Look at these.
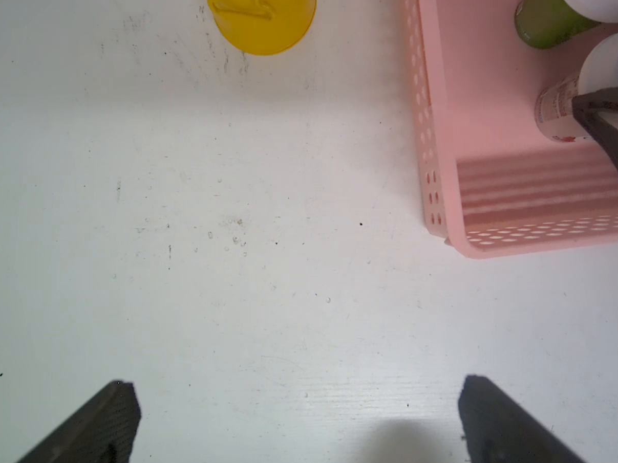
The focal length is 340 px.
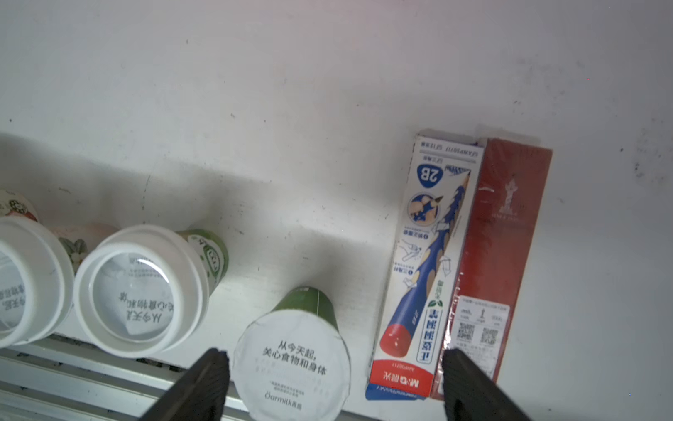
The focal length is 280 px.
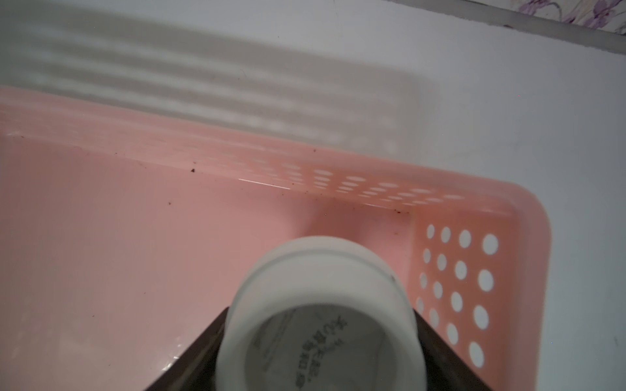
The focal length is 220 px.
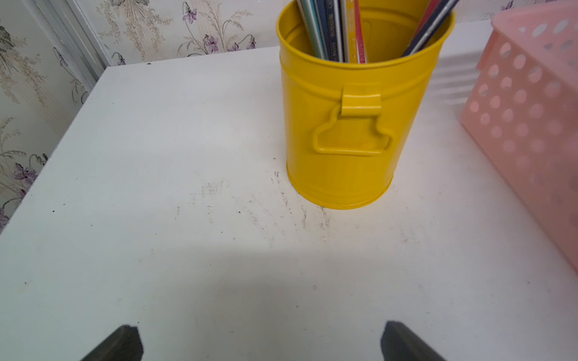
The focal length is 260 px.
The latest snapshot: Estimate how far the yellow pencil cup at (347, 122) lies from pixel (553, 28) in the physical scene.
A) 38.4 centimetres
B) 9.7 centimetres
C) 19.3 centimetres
C
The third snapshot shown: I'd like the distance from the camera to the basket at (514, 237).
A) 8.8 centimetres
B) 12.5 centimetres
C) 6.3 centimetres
A
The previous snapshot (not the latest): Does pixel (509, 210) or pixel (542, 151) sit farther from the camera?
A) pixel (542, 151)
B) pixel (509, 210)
A
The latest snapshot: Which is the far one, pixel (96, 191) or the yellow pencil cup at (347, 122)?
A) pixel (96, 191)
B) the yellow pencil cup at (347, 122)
A
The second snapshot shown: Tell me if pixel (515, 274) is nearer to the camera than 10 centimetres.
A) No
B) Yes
A
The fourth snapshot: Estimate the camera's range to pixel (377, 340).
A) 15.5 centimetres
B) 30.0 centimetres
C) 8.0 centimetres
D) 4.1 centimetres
A
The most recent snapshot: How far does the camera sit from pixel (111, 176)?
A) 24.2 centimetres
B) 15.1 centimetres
A
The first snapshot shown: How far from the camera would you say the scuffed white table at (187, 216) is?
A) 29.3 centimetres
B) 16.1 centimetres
A
